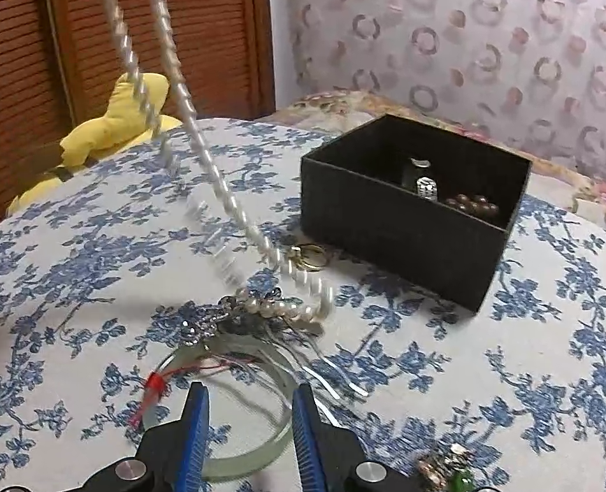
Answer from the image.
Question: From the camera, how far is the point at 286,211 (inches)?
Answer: 11.7 in

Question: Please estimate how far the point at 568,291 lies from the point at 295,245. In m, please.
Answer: 0.197 m

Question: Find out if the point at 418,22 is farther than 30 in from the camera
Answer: yes

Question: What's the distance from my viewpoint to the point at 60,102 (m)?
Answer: 0.750 m

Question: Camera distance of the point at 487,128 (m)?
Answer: 1.865 m

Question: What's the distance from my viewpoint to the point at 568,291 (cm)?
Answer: 22.9 cm

